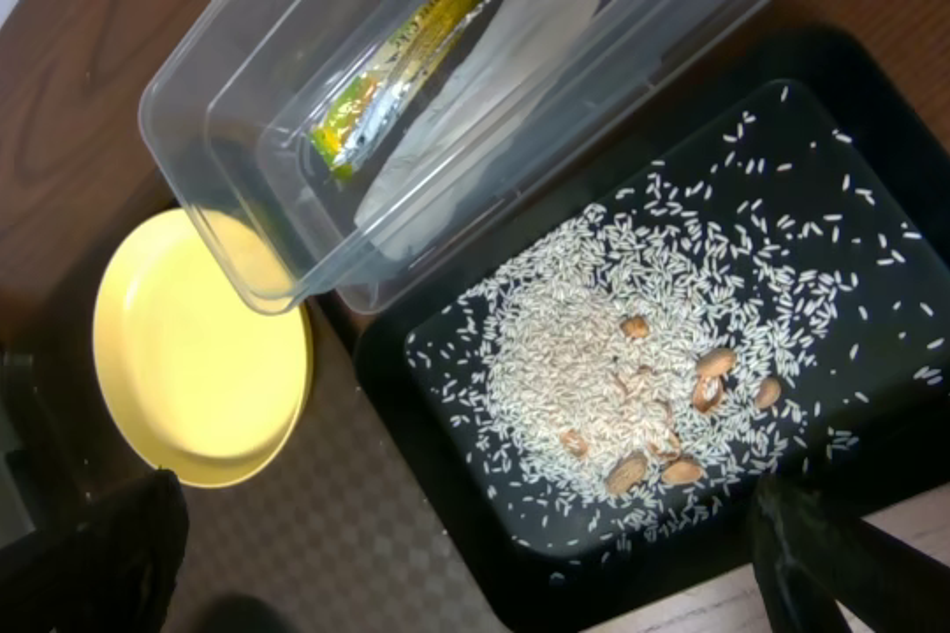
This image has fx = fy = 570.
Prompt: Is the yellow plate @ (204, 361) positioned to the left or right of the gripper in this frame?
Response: left

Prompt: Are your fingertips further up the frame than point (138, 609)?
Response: yes

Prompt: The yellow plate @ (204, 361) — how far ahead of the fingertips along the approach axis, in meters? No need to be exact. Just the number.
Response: 0.27

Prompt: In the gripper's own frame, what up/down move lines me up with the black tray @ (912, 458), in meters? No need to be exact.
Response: 0.09 down

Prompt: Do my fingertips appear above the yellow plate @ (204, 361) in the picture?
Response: no

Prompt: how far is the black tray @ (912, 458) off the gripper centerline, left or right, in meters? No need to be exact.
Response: 0.20 right

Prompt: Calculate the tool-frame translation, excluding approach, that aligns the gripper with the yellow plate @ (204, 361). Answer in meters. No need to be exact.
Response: 0.18 left, then 0.12 down

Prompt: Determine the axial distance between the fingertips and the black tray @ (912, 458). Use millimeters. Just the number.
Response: 129

